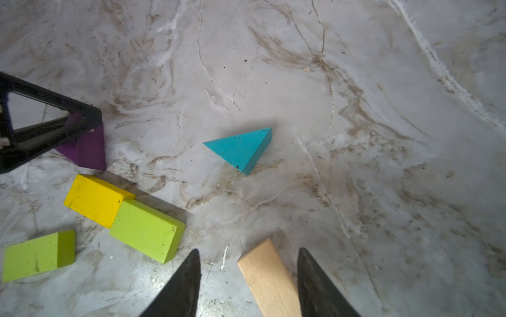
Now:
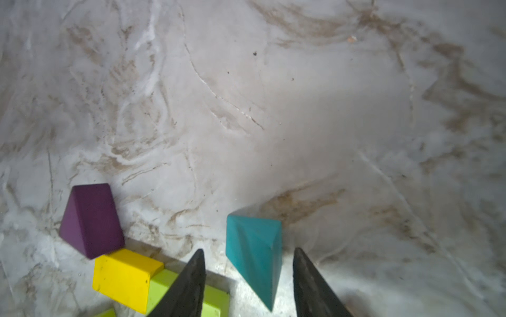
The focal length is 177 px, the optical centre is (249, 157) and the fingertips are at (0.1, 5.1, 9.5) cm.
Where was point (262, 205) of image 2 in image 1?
[226, 161]
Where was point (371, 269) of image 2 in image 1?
[289, 214]
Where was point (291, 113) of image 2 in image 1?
[260, 104]
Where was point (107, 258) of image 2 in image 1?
[87, 179]
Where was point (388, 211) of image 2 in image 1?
[307, 177]
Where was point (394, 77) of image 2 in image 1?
[325, 97]
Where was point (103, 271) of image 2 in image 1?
[79, 190]
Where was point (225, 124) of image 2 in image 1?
[213, 100]
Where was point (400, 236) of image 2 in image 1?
[311, 194]
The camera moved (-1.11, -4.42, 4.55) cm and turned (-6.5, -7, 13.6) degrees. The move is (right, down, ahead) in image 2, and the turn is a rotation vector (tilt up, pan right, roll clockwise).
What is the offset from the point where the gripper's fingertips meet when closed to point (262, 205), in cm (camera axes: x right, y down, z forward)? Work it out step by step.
In image 1: (226, 161)
Lens distortion: small
Corrected for the turn = (226, 161) rotated by (6.5, 7, -13.6) degrees = (247, 144)
Disparity in y = 144 - 205 = -61 px
Pixels from centre = 144 - 157 = -13 px
Depth = (focal length * move down - pixels from centre * move ahead) / disparity = (177 * (-4.42) - (-13) * 4.55) / (-61) = (-782.34 - (-59.15)) / (-61) = -723.19 / (-61) = 11.9 cm
Right of the camera ~ 0.8 cm
Down from the camera ~ 3.0 cm
From the fingertips = (right, down, depth) - fingertips = (0.8, 3.0, 11.9) - (0.1, 5.1, 9.5) = (0.7, -2.1, 2.4) cm
Would closing now pinch that exact spot? no
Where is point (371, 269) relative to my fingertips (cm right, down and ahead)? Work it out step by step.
In image 1: (289, 214)
Lens distortion: small
Corrected for the turn = (289, 214) rotated by (6.5, 7, -13.6) degrees = (321, 181)
Disparity in y = 181 - 269 = -88 px
Pixels from centre = 181 - 157 = 24 px
Depth = (focal length * move down - pixels from centre * move ahead) / disparity = (177 * (-4.42) - 24 * 4.55) / (-88) = (-782.34 - 109.2) / (-88) = -891.54 / (-88) = 10.1 cm
Right of the camera ~ 7.0 cm
Down from the camera ~ 6.0 cm
From the fingertips = (right, down, depth) - fingertips = (7.0, 6.0, 10.1) - (0.1, 5.1, 9.5) = (6.9, 0.9, 0.6) cm
Would closing now pinch that exact spot? no
